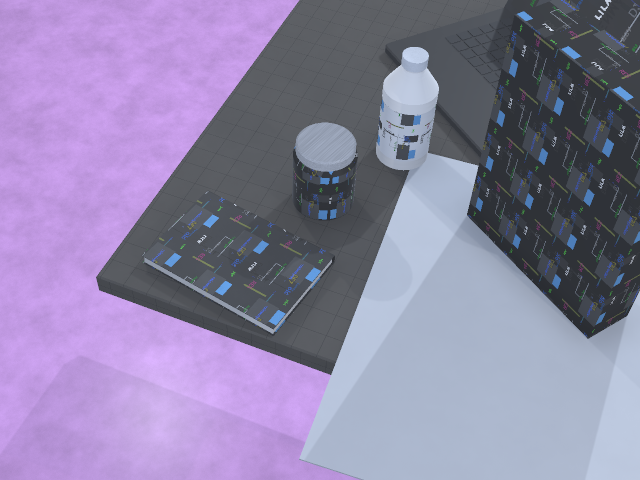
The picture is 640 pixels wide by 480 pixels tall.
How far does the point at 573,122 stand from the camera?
0.84m

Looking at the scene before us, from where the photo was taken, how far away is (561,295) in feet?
3.15

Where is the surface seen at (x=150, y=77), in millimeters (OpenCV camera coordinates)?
(-430, -412, 2268)

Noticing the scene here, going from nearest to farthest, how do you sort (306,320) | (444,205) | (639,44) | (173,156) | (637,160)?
1. (637,160)
2. (306,320)
3. (444,205)
4. (639,44)
5. (173,156)

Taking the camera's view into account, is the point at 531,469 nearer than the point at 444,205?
Yes

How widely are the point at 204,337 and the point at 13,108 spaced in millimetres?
838

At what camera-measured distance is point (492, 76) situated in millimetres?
1214

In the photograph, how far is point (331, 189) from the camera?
3.298 ft

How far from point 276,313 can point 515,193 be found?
287mm

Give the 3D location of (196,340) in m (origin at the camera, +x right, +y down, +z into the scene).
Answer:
(-0.242, 0.197, 1.754)

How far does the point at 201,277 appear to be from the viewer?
38.34 inches

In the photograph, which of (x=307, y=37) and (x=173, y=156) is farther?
(x=173, y=156)

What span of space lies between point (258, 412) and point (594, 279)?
0.89 meters

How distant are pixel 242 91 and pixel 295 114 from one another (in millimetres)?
84

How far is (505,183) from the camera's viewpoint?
0.97 m

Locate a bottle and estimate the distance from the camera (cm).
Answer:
(407,112), 103.7 cm

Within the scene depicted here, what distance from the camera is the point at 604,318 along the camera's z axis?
3.070 ft

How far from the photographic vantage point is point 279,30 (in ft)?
4.23
